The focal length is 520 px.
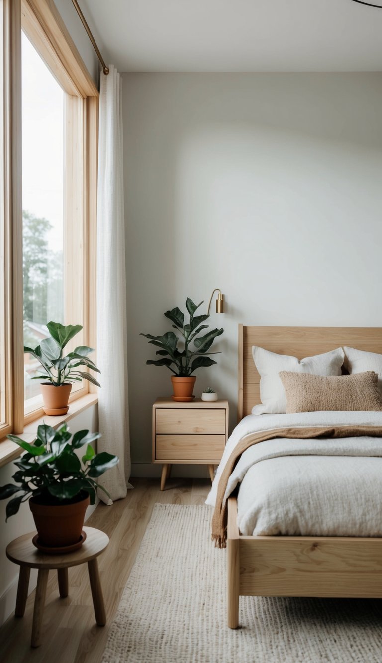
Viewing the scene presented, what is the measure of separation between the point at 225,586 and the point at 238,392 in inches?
64.4

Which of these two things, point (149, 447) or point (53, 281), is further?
point (149, 447)

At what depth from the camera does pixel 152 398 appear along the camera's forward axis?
371 centimetres

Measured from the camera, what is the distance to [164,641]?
1.77 metres

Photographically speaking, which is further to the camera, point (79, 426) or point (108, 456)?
point (79, 426)

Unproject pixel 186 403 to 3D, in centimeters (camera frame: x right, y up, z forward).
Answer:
(-3, -47, 337)

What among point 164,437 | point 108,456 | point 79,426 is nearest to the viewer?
point 108,456

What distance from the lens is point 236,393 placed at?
3.68 meters

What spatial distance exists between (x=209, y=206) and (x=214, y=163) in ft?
0.99

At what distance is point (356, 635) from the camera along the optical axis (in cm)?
182

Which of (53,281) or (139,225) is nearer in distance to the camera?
(53,281)

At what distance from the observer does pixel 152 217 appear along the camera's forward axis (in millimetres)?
3684

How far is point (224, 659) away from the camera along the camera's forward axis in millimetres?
1678

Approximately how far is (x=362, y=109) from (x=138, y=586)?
3349 millimetres

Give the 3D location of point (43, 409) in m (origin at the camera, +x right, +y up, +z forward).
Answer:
(-0.70, -0.37, 2.45)

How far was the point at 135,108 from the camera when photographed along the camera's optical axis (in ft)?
12.1

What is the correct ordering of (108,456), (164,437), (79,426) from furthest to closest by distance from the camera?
(164,437), (79,426), (108,456)

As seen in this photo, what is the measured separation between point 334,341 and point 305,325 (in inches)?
8.9

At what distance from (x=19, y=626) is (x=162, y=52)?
3289 mm

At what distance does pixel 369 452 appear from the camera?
213 cm

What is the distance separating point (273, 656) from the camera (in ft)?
5.57

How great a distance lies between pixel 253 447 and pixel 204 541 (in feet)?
2.03

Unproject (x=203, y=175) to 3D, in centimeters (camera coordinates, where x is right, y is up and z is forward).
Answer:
(9, 111, 368)
